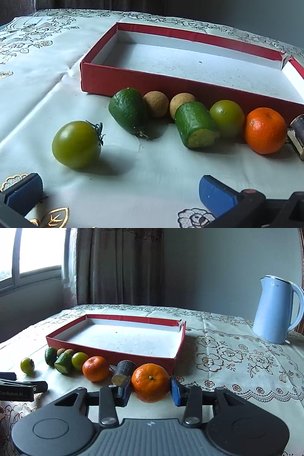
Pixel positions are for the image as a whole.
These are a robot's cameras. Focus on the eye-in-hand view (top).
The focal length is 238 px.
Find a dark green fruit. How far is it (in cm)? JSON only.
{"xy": [128, 109], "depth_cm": 19.4}
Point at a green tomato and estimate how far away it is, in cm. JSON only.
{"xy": [77, 144], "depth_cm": 15.2}
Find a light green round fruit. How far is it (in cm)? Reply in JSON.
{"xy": [227, 118], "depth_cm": 18.8}
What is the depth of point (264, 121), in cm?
17.8
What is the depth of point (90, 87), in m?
0.244
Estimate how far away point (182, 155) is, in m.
0.183
